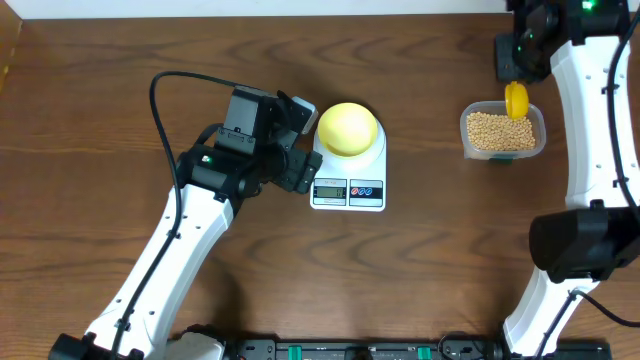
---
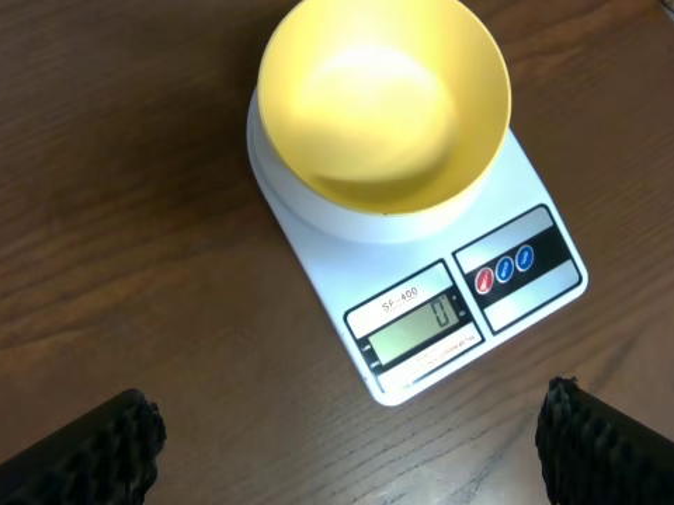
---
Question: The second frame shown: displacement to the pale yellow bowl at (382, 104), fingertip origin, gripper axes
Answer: right by 0.018 m, then up by 0.035 m, then forward by 0.194 m

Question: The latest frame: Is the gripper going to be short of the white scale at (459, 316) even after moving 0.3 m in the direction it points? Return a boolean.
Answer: false

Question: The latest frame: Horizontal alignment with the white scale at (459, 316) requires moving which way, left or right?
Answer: right

